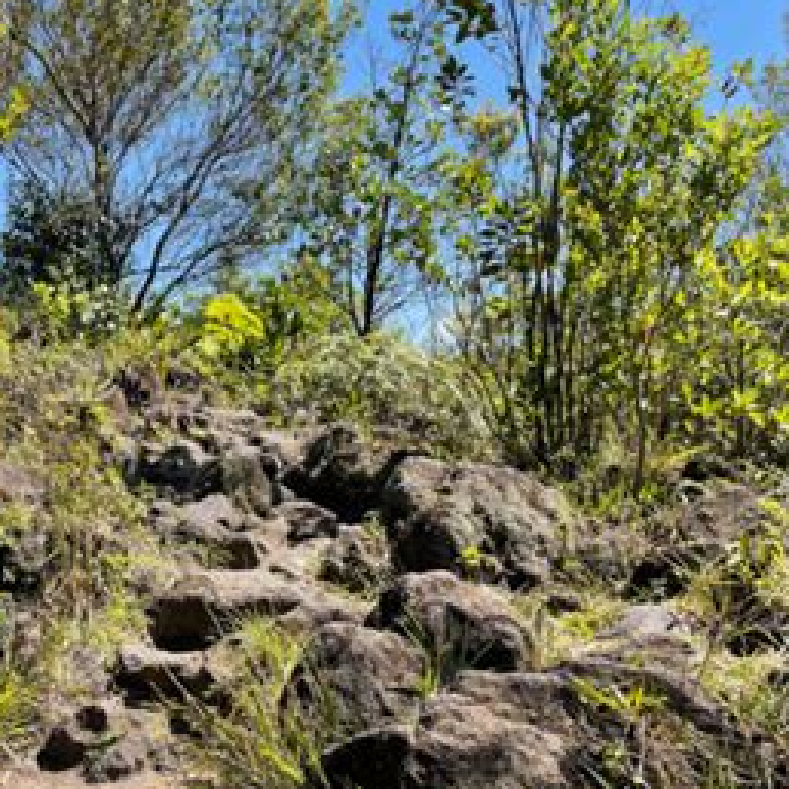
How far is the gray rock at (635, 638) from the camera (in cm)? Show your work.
Edges: (587, 645), (701, 657)
True size: about 34.4 cm
Size in pixels = sqrt((701 - 587)^2 + (657 - 645)^2) = 115 px
Focal length: about 1210 px
Depth = focal length * true size / size in pixels = 1210 * 34.4 / 115 = 361.9 cm
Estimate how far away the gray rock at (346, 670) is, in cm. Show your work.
Edges: (303, 649), (414, 704)
True size: about 33.3 cm
Size in pixels = sqrt((414 - 303)^2 + (704 - 649)^2) = 124 px
Depth = focal length * true size / size in pixels = 1210 * 33.3 / 124 = 324.9 cm
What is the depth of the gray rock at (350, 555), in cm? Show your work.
Edges: (318, 566), (391, 566)
True size: about 31.0 cm
Size in pixels = 391 - 318 = 73 px
Depth = focal length * true size / size in pixels = 1210 * 31.0 / 73 = 513.8 cm
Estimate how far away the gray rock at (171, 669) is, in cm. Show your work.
Edges: (112, 667), (218, 681)
True size: about 35.9 cm
Size in pixels = sqrt((218 - 112)^2 + (681 - 667)^2) = 107 px
Depth = focal length * true size / size in pixels = 1210 * 35.9 / 107 = 406.0 cm
